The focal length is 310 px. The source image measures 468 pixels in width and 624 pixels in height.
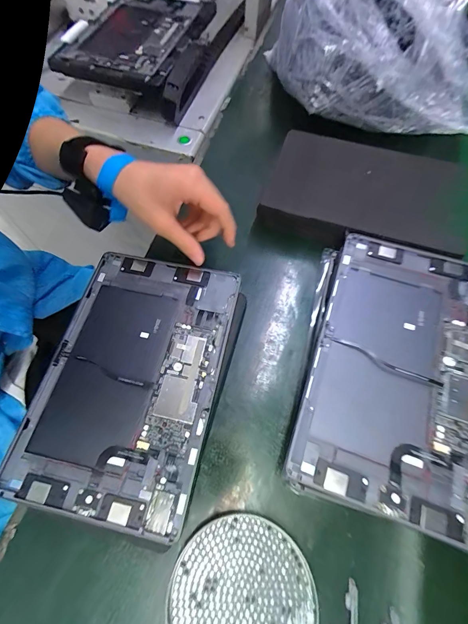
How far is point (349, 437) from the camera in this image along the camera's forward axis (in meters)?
0.266

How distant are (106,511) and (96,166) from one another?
0.337 m

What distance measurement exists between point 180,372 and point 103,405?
7.9 centimetres

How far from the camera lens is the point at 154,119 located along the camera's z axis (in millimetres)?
550

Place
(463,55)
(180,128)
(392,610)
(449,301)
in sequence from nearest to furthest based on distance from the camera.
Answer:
(392,610) → (449,301) → (463,55) → (180,128)

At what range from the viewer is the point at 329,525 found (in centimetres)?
28.1

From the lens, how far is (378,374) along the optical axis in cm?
28.8

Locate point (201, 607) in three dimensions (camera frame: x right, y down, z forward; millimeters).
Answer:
(-26, 234, 253)

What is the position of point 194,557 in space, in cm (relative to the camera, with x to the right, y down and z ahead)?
(-3.3, 20.4, 26.6)

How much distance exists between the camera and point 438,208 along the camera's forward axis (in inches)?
20.64

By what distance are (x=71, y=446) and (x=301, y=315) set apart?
0.268 m

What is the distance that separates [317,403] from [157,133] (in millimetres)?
523

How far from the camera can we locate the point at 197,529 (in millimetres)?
274

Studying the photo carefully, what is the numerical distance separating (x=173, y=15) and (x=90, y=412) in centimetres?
68.3

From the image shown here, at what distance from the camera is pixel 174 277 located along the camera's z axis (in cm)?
36.1

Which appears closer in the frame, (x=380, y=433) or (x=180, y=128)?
(x=380, y=433)

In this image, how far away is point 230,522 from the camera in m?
0.276

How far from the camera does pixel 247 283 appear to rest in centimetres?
39.4

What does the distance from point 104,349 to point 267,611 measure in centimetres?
26.6

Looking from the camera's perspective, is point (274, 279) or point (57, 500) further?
point (274, 279)

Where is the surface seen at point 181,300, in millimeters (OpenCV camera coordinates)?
(-58, -13, 347)

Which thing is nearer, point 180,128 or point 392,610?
point 392,610

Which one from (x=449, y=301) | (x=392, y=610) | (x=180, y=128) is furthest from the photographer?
(x=180, y=128)
